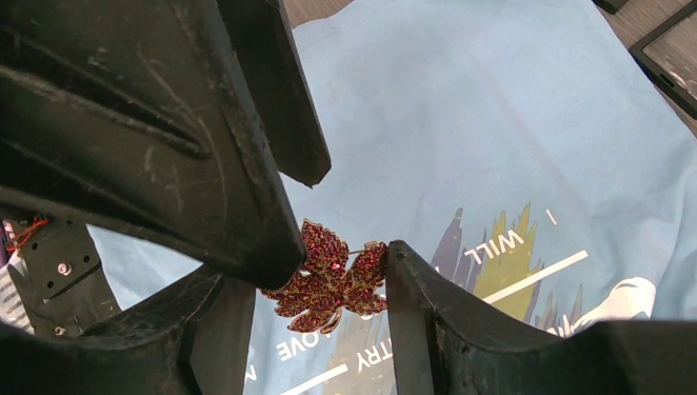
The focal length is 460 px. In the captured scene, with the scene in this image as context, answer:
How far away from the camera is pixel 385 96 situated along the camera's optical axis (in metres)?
0.373

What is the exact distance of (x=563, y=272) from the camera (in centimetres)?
32.1

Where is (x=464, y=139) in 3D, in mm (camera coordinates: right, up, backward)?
(89, 45, -354)

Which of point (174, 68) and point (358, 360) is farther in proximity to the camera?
point (358, 360)

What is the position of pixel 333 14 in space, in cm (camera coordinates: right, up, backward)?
(-1.4, 16.1, -40.0)

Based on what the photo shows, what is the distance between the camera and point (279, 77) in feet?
0.495

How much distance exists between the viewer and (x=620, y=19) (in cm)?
35.5

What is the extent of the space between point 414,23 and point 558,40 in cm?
11.3

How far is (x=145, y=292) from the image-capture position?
14.44 inches

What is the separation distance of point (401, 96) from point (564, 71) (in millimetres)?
124

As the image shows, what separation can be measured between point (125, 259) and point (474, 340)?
1.230 ft

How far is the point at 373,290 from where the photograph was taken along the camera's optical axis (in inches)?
6.03

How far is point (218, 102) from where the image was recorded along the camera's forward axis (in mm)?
87

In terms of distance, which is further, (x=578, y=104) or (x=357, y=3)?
(x=357, y=3)

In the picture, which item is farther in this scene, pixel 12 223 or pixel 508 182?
pixel 12 223

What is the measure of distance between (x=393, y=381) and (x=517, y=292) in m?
0.108

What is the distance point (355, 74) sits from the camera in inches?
15.04
